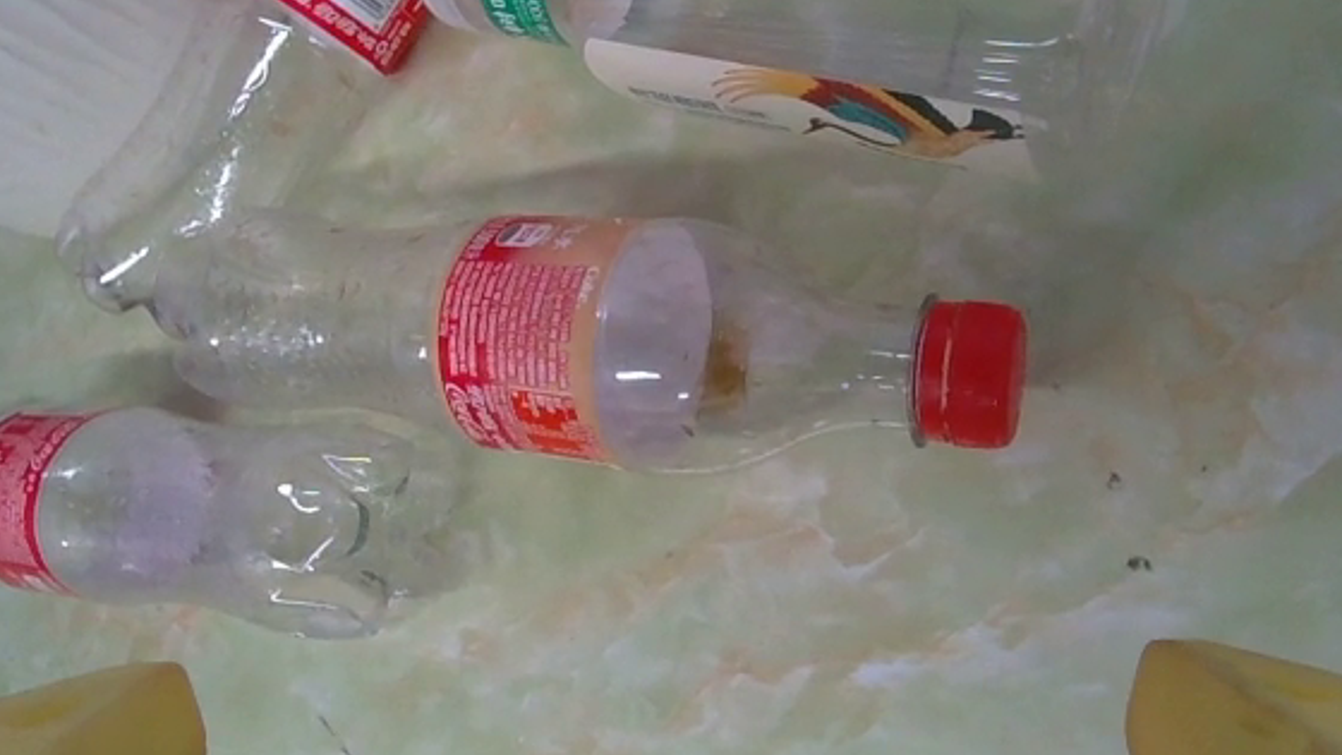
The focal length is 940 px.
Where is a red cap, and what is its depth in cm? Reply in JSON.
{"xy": [969, 358], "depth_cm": 18.1}
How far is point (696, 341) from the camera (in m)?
0.203
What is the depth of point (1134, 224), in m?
0.215
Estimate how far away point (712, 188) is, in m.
0.269
